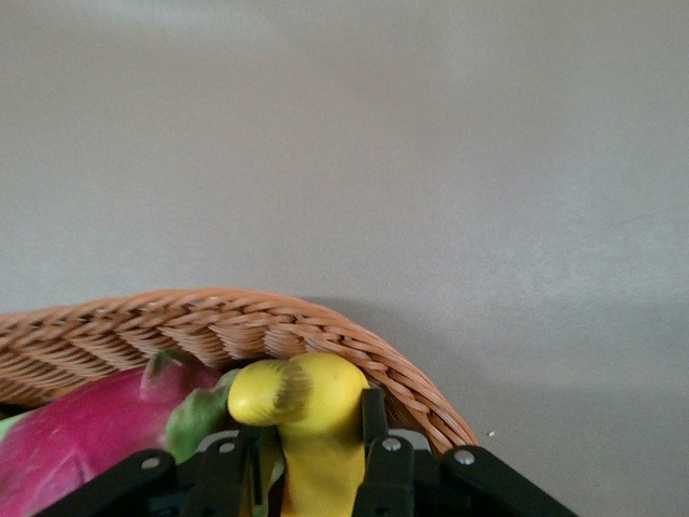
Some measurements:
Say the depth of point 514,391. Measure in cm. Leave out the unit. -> 23.9
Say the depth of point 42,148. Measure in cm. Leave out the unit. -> 27.5
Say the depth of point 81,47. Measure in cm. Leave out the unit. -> 28.1
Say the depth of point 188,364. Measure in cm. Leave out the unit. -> 18.0
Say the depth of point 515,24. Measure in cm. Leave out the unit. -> 26.5
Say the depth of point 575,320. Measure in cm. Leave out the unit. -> 24.2
